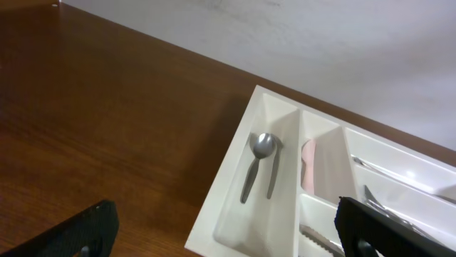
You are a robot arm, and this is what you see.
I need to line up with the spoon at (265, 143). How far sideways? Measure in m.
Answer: right by 0.057 m
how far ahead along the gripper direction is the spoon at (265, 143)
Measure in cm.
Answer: about 24.2 cm
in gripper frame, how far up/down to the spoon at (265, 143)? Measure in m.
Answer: down by 0.106 m
